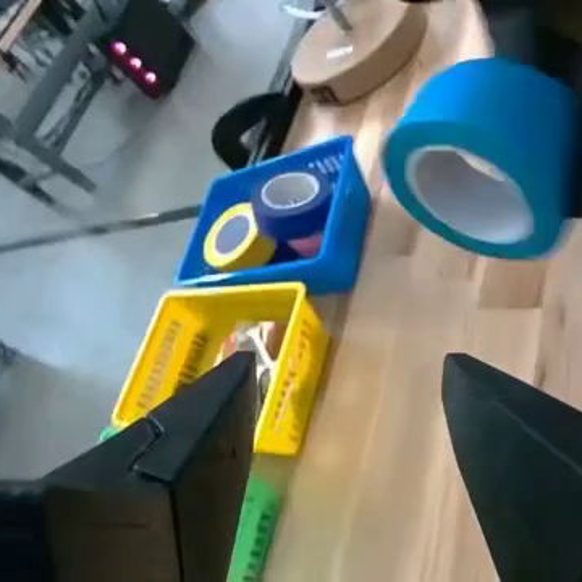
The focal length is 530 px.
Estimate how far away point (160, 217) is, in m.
2.44
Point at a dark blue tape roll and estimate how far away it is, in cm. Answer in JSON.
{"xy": [291, 199], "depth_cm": 40.2}
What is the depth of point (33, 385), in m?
2.42
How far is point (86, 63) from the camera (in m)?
3.49
